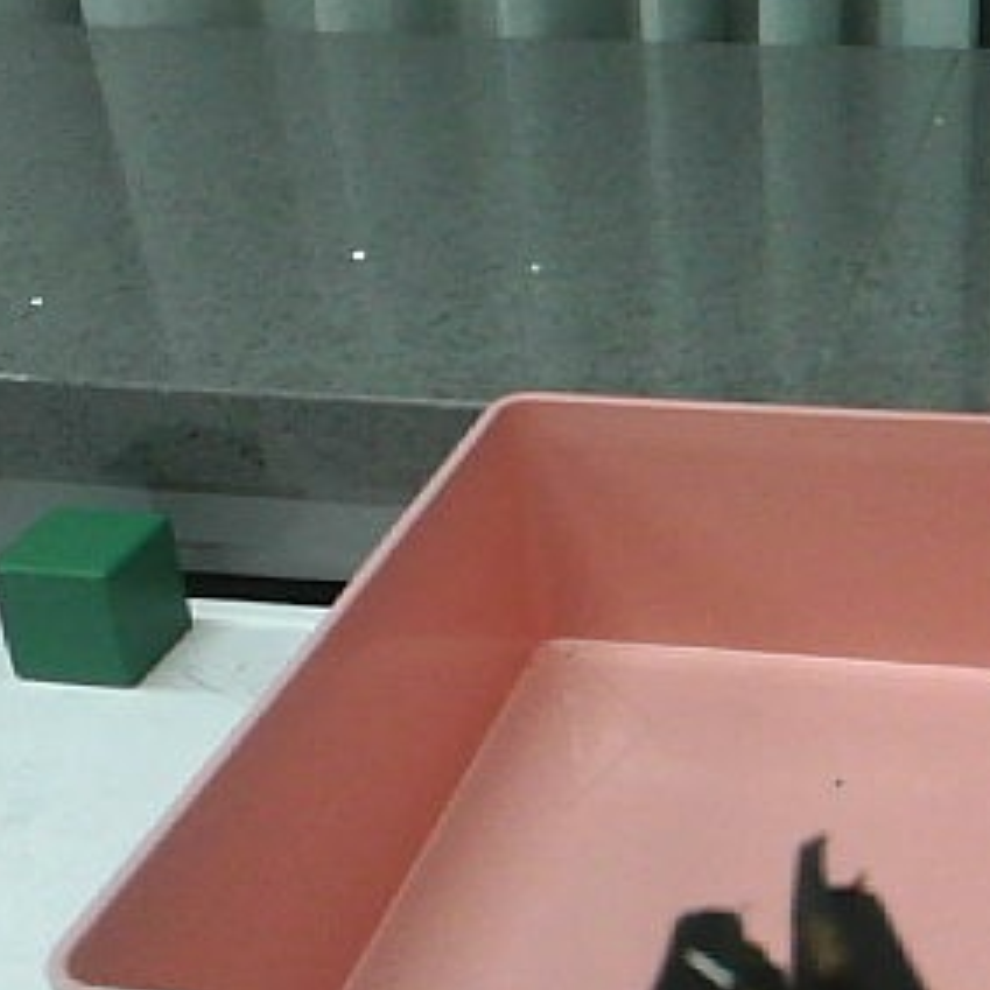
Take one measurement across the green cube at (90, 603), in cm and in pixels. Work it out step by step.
Real size ≈ 6.7 cm
Edges: (90, 508), (90, 683)
Size in pixels = 683 − 508 = 175 px
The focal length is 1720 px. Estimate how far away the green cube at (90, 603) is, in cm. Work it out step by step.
Distance from the camera = focal length × real size ÷ size in pixels = 1720 × 6.7 ÷ 175 = 65.9 cm
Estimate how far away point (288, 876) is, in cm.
45.9
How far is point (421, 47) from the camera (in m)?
1.19
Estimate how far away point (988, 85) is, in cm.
105.8
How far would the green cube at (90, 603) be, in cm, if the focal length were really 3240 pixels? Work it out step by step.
Distance from the camera = focal length × real size ÷ size in pixels = 3240 × 6.7 ÷ 175 = 124.0 cm
